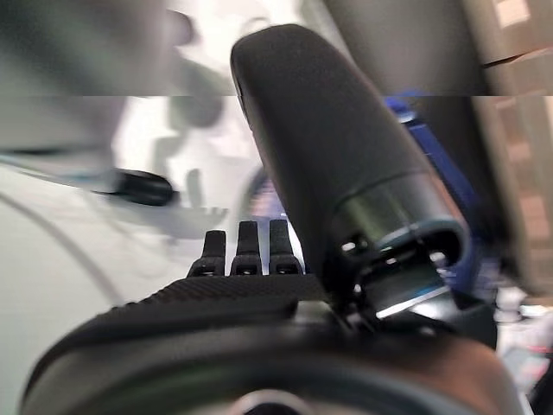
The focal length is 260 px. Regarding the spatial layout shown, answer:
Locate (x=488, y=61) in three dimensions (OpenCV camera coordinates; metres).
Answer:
(0.297, -0.194, 0.357)

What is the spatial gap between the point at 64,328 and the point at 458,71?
854mm

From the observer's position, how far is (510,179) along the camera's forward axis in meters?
0.431

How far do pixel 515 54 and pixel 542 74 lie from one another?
1.57 inches

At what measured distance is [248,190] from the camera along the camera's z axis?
65.2 centimetres

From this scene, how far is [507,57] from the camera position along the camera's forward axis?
0.332 metres

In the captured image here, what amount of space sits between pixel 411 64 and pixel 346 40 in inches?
7.91

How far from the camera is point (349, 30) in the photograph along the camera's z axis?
587mm

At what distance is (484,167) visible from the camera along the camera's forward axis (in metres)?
0.461

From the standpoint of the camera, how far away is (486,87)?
1.256 feet

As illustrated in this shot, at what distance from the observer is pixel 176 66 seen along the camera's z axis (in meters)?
0.572

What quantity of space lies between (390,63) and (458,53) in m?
0.150

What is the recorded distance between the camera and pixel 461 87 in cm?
41.8

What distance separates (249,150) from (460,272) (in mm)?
531

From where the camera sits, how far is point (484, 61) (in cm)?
36.4

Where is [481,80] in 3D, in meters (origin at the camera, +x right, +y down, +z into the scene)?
(0.306, -0.178, 0.382)

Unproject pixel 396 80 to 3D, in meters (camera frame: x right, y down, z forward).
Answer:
(0.252, -0.249, 0.537)

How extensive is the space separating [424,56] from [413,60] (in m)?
0.027
